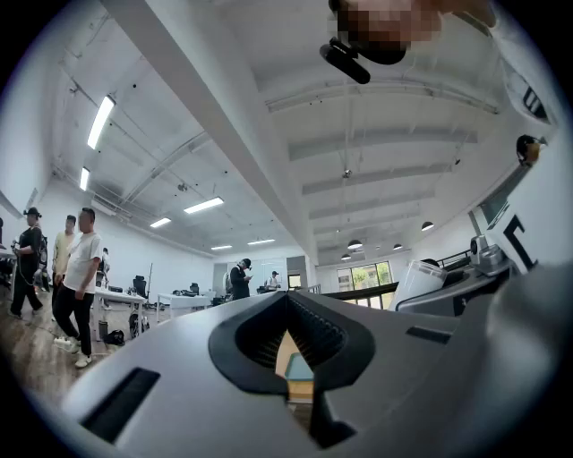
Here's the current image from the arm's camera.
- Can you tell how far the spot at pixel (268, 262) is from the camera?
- around 20.6 ft
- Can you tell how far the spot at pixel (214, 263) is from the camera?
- around 22.0 ft
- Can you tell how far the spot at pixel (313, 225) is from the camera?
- around 19.4 ft
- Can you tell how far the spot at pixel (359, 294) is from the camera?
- around 3.6 ft
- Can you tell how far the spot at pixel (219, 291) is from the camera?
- around 20.3 ft
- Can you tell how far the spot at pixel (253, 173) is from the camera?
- around 4.3 ft
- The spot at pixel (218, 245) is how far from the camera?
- around 21.7 ft
